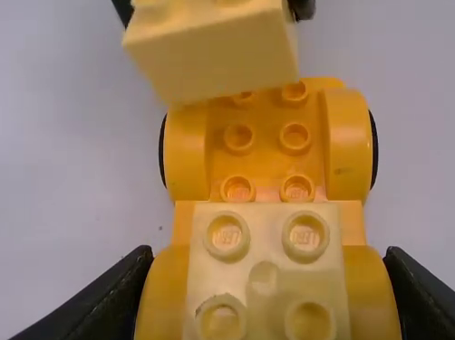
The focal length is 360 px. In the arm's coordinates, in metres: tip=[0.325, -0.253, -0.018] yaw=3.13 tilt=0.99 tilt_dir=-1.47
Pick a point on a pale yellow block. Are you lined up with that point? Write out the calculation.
Pale yellow block: pixel (265, 277)
Spot straight below the gripper: (265, 267)
Gap right in the image ≈ 0.004 m
Gap up in the image ≈ -0.007 m
Image right, in the arm's axes = (cos(yaw), sin(yaw)) = (cos(3.13), sin(3.13)) = (-1.000, 0.012)
Image up, in the arm's axes = (-sin(yaw), cos(yaw)) = (-0.012, -1.000)
Move = gap right × image right + gap up × image up = 0.004 × (-1.000, 0.012) + (-0.007) × (-0.012, -1.000) = (-0.004, 0.007) m
Target = tip + move = (0.325, -0.253) + (-0.004, 0.007) = (0.321, -0.246) m
Length of the move = √((-0.004)² + 0.007²) = 0.008 m
Lined up (within 0.02 m)? 0.008 < 0.02, so yes
